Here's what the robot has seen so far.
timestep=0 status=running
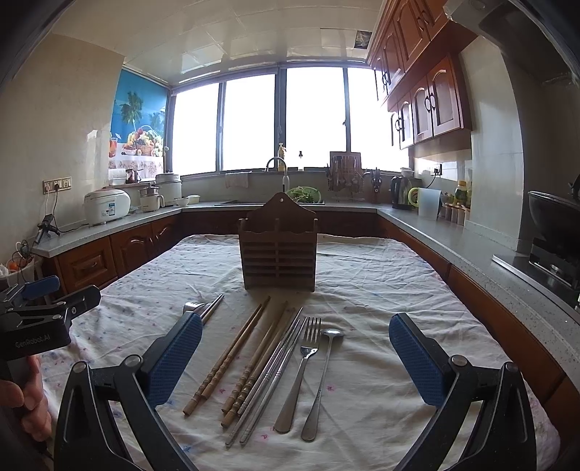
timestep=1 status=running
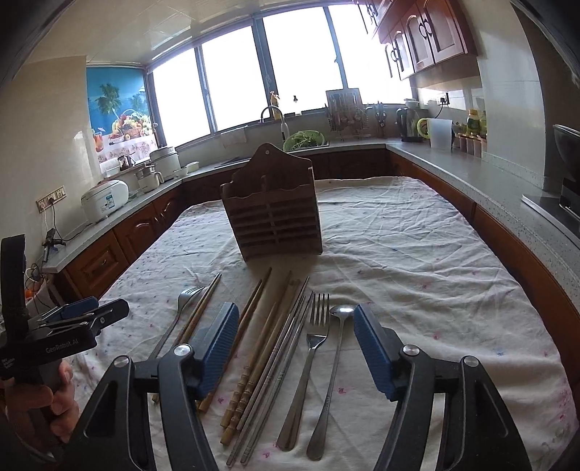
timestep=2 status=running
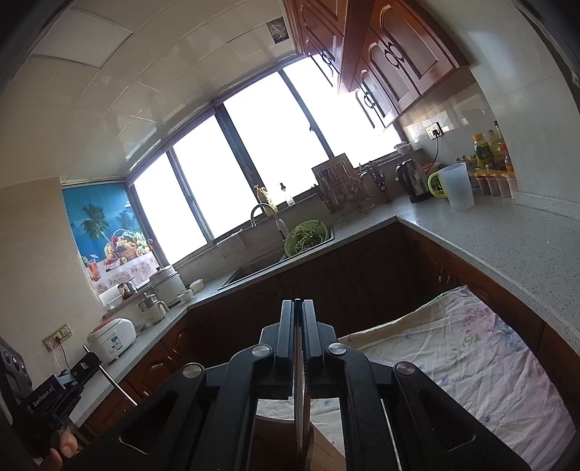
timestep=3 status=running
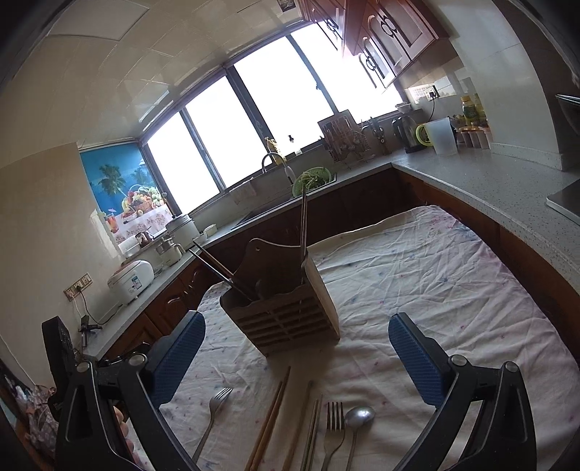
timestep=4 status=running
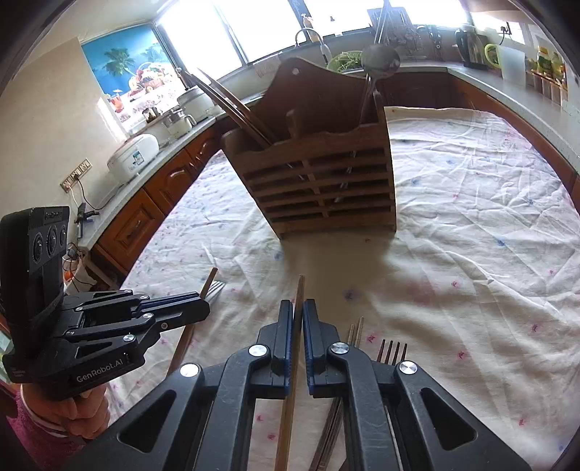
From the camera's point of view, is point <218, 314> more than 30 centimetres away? No.
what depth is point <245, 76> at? 141.5 centimetres.
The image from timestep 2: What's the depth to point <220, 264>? 186.2 centimetres.
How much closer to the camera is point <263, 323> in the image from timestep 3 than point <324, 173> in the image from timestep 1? 97.8 centimetres.
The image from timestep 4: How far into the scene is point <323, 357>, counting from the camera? 7.5 centimetres.
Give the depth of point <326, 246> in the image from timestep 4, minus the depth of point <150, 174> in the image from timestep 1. -111.7 centimetres.
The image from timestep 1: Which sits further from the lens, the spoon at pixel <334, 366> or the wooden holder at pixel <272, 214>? The wooden holder.
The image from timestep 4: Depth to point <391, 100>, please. 87.0 centimetres.
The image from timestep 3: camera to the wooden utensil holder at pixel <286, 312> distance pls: 31.4 centimetres.
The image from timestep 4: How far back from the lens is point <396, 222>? 22.2 centimetres.
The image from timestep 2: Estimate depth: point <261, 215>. 174.1 centimetres.
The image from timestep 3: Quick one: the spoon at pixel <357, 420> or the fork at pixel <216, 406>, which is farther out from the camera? The fork.
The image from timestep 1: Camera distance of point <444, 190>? 53.3 centimetres.
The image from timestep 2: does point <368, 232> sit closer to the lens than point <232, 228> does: Yes.
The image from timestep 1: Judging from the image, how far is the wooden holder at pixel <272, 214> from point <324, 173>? 106.9 centimetres.
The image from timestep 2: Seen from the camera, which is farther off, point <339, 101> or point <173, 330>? Point <339, 101>.
